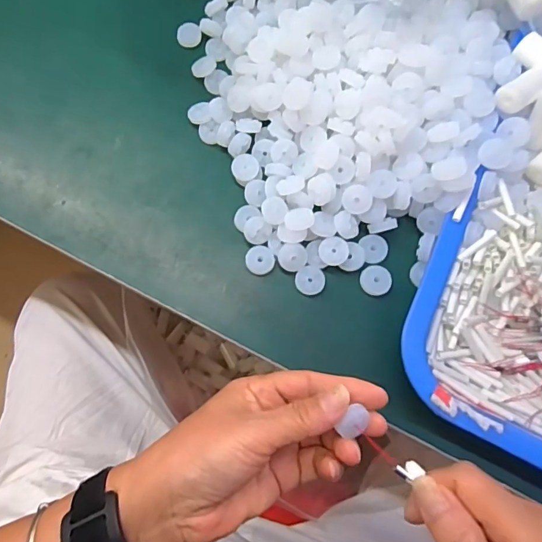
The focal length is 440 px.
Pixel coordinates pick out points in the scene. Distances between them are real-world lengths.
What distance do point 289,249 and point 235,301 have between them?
0.055 metres

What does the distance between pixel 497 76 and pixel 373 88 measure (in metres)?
0.095

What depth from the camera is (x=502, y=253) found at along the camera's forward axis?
12.57 inches

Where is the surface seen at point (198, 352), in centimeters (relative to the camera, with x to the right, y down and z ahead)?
(-12.2, 13.1, 73.1)

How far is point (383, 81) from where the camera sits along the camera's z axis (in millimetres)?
330

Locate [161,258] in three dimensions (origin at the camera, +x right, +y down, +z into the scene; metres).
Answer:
(-0.083, -0.010, 0.326)

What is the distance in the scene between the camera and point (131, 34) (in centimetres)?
38.0

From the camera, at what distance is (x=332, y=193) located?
0.322 metres

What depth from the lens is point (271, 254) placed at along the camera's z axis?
1.084 ft

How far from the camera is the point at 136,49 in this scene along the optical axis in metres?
0.374

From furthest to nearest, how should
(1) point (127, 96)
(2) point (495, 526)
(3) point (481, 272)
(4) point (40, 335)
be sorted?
(4) point (40, 335) → (1) point (127, 96) → (3) point (481, 272) → (2) point (495, 526)

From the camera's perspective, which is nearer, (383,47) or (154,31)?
(383,47)

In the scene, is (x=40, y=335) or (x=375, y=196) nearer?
(x=375, y=196)

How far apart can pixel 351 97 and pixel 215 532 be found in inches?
11.61

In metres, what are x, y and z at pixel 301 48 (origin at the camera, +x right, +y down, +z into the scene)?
(0.023, -0.174, 0.339)

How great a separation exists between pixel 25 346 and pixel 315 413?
413 mm

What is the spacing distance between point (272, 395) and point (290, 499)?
32.9cm

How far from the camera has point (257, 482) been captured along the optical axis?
277 millimetres

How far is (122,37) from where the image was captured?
0.381 metres

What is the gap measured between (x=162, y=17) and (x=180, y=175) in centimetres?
16.5

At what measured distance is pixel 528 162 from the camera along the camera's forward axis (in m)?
0.329

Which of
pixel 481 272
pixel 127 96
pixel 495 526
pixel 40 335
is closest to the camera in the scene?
pixel 495 526

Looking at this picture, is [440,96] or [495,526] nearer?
[495,526]
